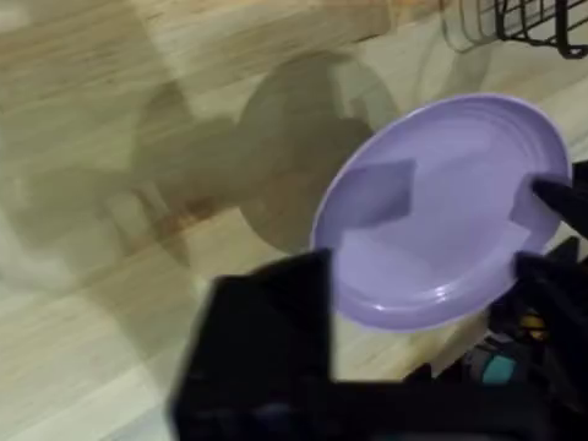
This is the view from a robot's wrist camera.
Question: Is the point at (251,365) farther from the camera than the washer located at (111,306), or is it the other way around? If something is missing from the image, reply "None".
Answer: None

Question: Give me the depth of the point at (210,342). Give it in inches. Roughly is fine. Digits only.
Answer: 5

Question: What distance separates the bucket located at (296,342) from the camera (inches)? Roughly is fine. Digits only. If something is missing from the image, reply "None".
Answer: None

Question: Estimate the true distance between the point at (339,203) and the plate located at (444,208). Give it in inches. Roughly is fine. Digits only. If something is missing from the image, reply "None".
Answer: 3

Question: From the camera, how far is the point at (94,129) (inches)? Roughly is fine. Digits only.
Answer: 12

